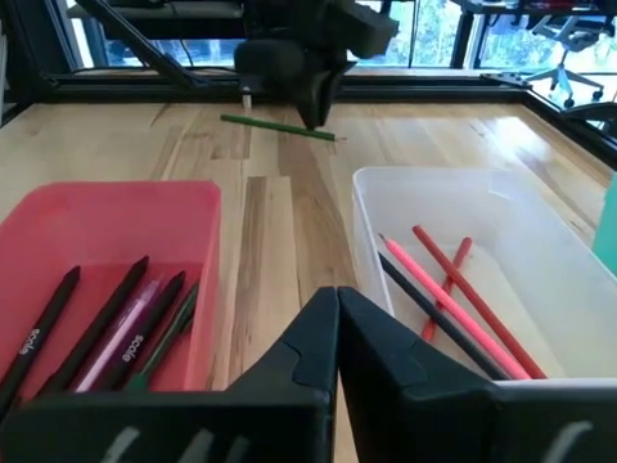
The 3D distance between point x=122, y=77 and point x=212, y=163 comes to 293 millimetres.
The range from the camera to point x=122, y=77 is 623 millimetres.
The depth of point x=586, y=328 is 242 millimetres.
